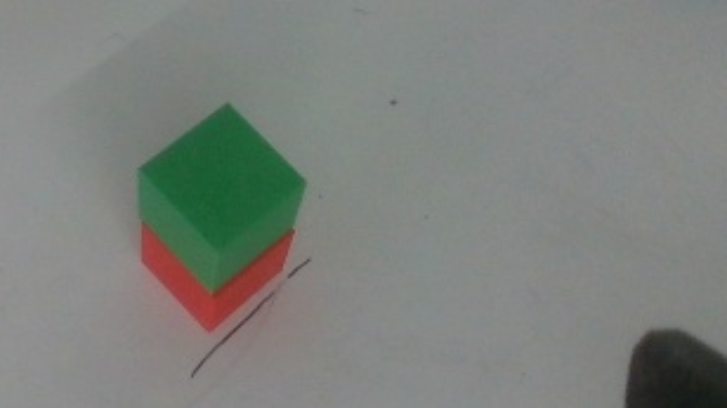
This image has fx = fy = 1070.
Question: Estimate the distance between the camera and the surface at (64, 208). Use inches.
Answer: 21.3

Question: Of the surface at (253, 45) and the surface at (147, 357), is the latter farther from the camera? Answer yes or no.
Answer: No.

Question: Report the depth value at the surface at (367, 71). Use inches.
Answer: 23.8

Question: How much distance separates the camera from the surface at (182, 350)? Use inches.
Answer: 20.2

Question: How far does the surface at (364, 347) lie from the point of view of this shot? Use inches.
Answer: 20.8

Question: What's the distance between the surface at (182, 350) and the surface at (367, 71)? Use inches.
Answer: 7.6

